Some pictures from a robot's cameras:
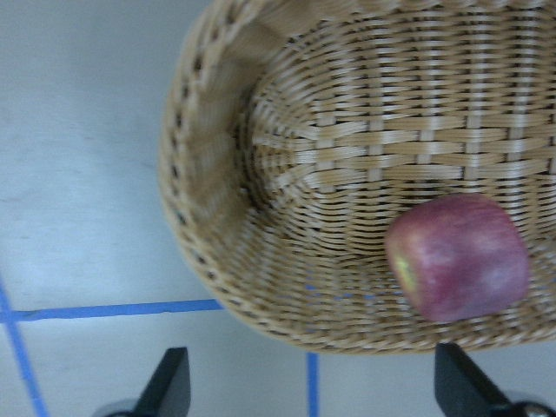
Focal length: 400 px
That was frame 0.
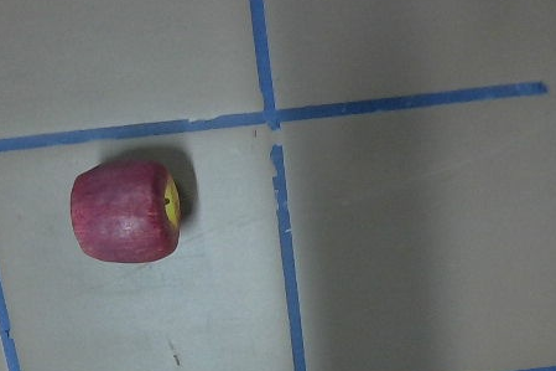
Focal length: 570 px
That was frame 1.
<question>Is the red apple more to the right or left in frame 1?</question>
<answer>left</answer>
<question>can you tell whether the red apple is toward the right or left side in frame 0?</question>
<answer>right</answer>
